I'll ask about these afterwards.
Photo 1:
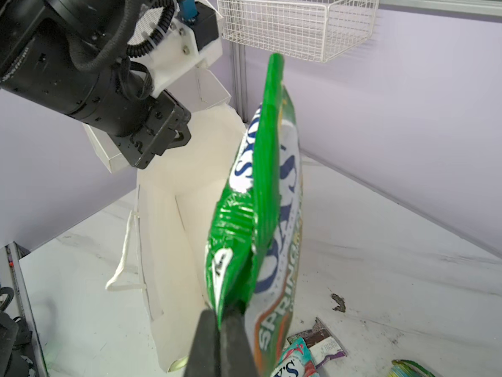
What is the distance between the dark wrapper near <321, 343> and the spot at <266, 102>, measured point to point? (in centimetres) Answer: 45.1cm.
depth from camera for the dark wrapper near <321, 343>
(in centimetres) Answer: 47.0cm.
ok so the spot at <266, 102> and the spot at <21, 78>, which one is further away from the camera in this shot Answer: The spot at <21, 78>.
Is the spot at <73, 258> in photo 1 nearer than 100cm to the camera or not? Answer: Yes.
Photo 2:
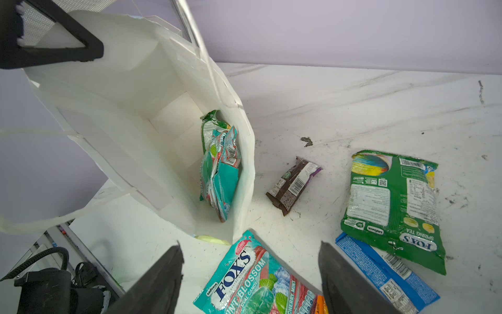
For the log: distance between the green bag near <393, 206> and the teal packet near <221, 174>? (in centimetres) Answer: 27.6cm.
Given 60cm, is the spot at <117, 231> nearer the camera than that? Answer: Yes.
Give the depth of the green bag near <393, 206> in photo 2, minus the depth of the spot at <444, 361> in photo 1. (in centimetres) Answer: -20.0cm.
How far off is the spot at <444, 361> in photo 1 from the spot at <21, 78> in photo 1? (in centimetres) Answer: 60.5cm.
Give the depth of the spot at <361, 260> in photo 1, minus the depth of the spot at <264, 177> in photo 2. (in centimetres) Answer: 18.4cm.
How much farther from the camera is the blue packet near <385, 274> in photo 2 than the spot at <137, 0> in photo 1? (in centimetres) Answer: 10.2cm.
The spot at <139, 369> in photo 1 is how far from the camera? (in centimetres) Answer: 46.4cm.
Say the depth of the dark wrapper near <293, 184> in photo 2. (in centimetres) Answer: 35.7cm.
